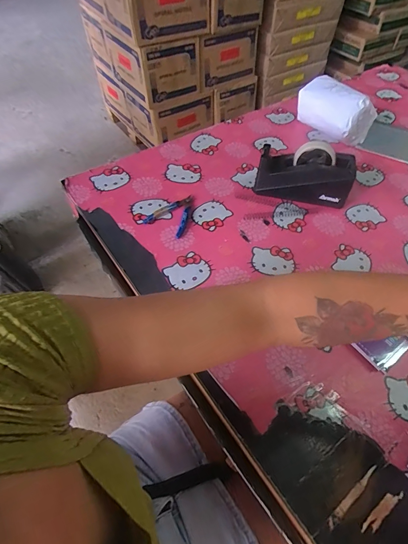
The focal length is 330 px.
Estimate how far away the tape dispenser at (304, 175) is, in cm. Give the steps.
Opposite edges: (259, 164), (355, 179)
True span: about 20.5 cm
Apparent span = sqrt((355 - 259)^2 + (179 - 164)^2) = 97 px
Depth = focal length * true span / apparent span = 330 * 20.5 / 97 = 69.7 cm
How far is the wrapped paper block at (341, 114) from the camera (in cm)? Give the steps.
Opposite edges: (298, 93), (369, 130)
True span: about 20.6 cm
Apparent span = sqrt((369 - 298)^2 + (130 - 93)^2) = 80 px
Depth = focal length * true span / apparent span = 330 * 20.6 / 80 = 85.0 cm
